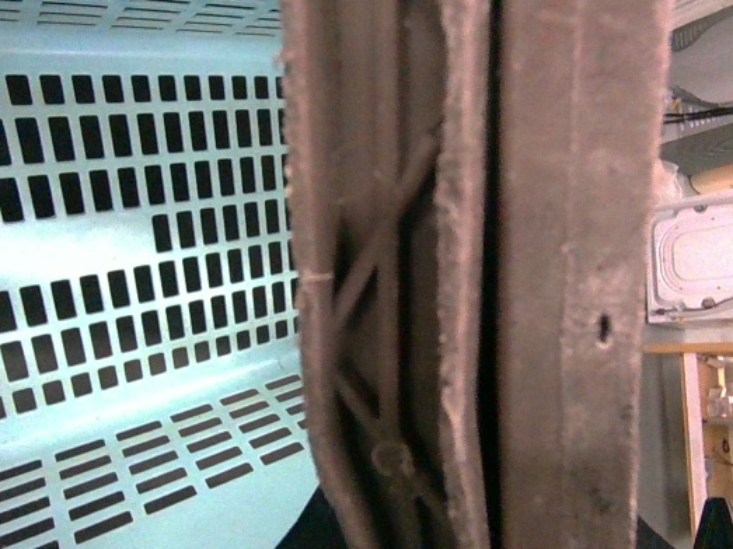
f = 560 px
So how far away from us is the spot at [258, 482] in this picture? Report lengths in inches. 10.8 inches
depth from camera for the spot at [181, 430]
Report lengths in inches. 12.3 inches
Which is nearer to the camera, would you say: the spot at [139, 348] or the spot at [168, 535]? the spot at [168, 535]
how far the spot at [181, 430] from the spot at [209, 439]
Report lengths in inches. 0.8 inches
Estimate the real-world distance between the spot at [139, 348] and the spot at [94, 140]. Report lengths in inches. 4.4 inches
How far is the spot at [94, 140] from where the picture was taken? Report lengths in inches. 10.9 inches
